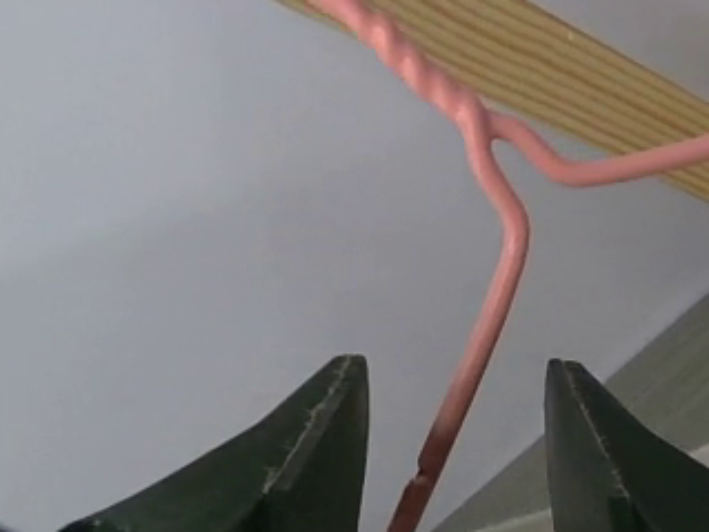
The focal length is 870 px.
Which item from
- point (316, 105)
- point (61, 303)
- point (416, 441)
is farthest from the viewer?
point (416, 441)

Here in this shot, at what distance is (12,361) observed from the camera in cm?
68.1

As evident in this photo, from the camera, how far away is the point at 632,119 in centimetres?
42.0

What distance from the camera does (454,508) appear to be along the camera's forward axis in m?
0.926

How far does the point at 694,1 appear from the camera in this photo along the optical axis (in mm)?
530

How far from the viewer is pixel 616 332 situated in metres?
0.756

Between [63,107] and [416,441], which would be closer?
[63,107]

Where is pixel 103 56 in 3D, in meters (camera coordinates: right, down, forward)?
(-0.141, -0.119, 0.516)

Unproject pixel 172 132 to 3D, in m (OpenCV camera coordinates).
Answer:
(-0.110, -0.082, 0.556)

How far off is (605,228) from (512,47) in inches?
12.41

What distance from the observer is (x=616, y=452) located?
0.314ft

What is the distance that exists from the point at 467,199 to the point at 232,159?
167 mm

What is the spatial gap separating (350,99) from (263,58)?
0.060m

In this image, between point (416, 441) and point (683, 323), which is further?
point (416, 441)

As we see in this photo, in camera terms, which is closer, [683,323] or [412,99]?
[412,99]

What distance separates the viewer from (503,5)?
37.7 cm

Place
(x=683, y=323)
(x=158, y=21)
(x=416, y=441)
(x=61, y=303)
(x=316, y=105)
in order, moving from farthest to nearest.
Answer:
(x=416, y=441), (x=683, y=323), (x=61, y=303), (x=316, y=105), (x=158, y=21)

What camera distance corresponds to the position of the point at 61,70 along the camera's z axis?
52.0 centimetres

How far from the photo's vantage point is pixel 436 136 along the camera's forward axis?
1.909 ft

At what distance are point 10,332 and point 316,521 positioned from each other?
0.605 meters

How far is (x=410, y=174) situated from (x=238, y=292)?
0.523 ft

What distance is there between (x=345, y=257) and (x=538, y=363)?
0.232m

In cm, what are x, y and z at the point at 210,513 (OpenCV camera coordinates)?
(-1.3, 2.3, 8.3)
